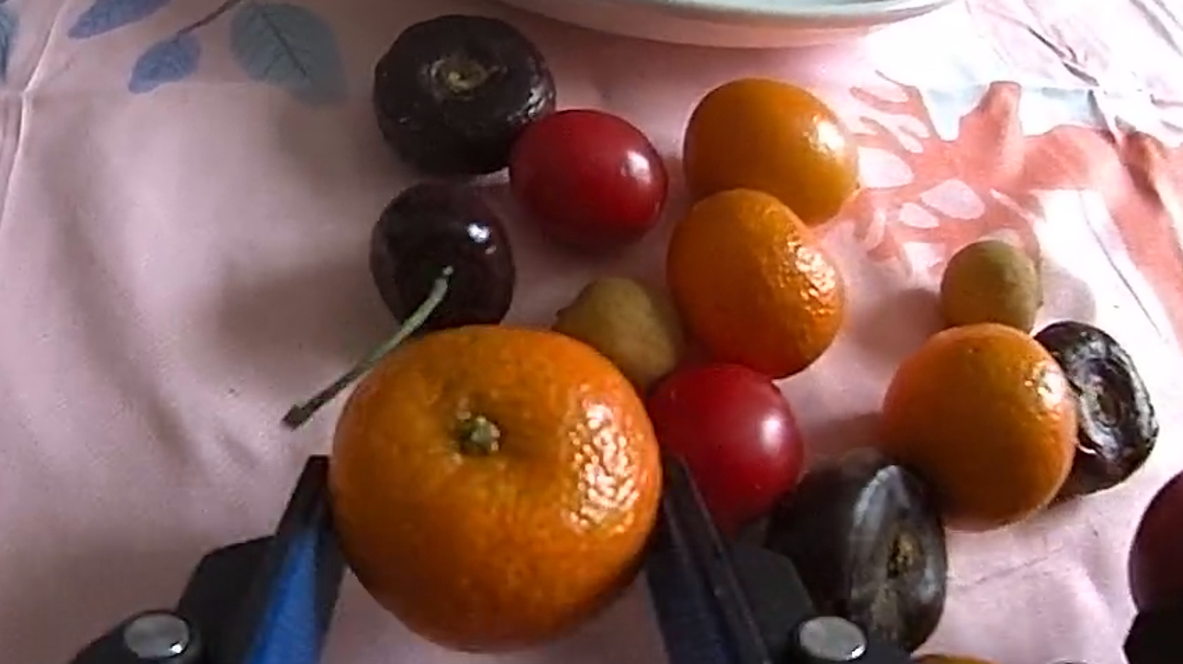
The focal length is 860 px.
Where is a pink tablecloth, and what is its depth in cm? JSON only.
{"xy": [46, 239], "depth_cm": 17.0}
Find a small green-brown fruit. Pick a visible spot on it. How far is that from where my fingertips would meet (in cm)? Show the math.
Where the fingertips would meet: pixel (489, 480), depth ≈ 13.1 cm
Small green-brown fruit: pixel (622, 329), depth ≈ 14.9 cm
Ahead = object depth - fingertip depth = 14.9 - 13.1 = 1.8 cm
Right of the fingertips ≈ 2.3 cm
Down from the fingertips ≈ -2.2 cm
Distance = sqrt(ahead^2 + right^2 + down^2) = sqrt(1.8^2 + 2.3^2 + (-2.2)^2) = 3.7 cm
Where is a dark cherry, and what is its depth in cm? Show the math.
Position in the image: (441, 250)
Edges: (370, 259), (510, 247)
Size in the image = sqrt((510 - 370)^2 + (259 - 247)^2) = 141 px
True size ≈ 2.6 cm
Depth = focal length * true size / size in the image = 860 * 2.6 / 141 = 15.9 cm
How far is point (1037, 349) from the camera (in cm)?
13.6
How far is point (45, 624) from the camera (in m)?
0.126
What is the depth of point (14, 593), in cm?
12.8
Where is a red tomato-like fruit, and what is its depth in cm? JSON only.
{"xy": [723, 435], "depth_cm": 13.4}
